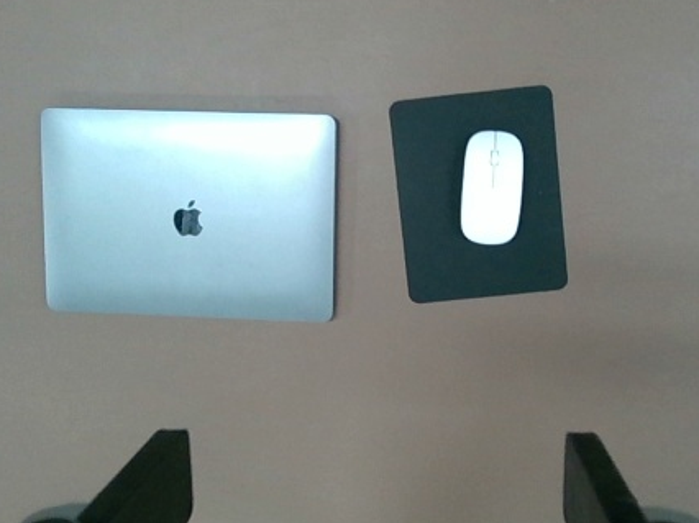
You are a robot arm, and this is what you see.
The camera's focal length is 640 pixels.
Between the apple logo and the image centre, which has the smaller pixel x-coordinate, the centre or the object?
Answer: the object
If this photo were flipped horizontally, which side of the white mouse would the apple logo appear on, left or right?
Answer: right
